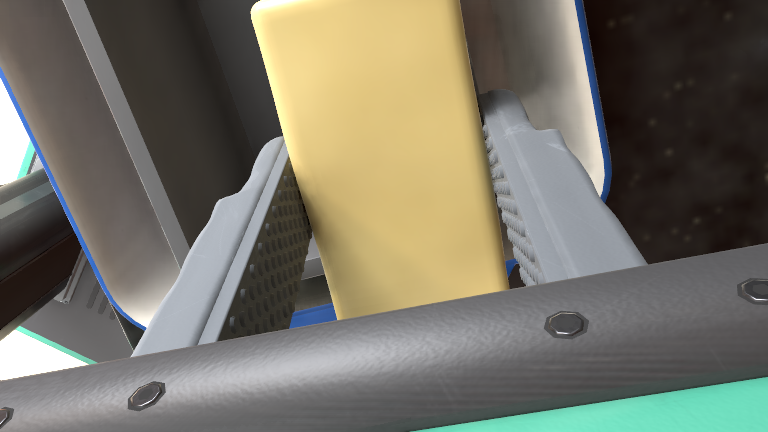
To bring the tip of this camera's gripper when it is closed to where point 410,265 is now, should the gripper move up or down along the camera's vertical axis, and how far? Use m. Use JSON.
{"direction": "down", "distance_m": 0.034}

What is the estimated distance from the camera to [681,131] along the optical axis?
288 mm

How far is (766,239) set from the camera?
0.304m

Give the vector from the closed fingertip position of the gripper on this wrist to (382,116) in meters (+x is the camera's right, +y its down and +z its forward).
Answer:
(-0.003, -0.006, -0.028)

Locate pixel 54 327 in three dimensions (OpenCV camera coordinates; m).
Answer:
(-0.601, 0.203, 1.112)

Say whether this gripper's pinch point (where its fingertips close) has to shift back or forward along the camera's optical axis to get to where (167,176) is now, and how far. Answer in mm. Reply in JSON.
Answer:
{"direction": "forward", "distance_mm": 49}

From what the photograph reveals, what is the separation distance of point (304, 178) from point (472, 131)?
1.82 inches

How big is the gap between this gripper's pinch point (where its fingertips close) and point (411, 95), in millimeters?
32

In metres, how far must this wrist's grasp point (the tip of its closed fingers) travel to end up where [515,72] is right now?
0.116

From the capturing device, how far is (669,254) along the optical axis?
12.17 inches

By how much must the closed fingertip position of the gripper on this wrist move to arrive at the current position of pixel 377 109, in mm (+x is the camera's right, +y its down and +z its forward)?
(-5, -8, -28)

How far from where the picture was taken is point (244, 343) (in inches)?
3.10

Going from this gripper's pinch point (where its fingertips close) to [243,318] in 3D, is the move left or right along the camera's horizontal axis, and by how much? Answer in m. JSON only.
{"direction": "left", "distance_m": 0.029}

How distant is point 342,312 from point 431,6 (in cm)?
8.7

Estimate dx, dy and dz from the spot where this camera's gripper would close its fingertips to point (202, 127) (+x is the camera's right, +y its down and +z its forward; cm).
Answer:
(-8.2, -1.9, 8.0)

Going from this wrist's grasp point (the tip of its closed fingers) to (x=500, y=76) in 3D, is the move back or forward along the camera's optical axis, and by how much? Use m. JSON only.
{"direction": "forward", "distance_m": 0.094}

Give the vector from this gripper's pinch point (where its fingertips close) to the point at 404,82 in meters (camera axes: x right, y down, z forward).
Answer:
(0.002, -0.014, -0.031)

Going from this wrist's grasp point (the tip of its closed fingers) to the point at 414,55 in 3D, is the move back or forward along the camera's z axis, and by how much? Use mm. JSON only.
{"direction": "back", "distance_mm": 33}

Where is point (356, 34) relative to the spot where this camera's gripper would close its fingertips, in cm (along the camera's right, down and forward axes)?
(-1.0, -2.5, -3.4)

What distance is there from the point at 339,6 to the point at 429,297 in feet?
0.268
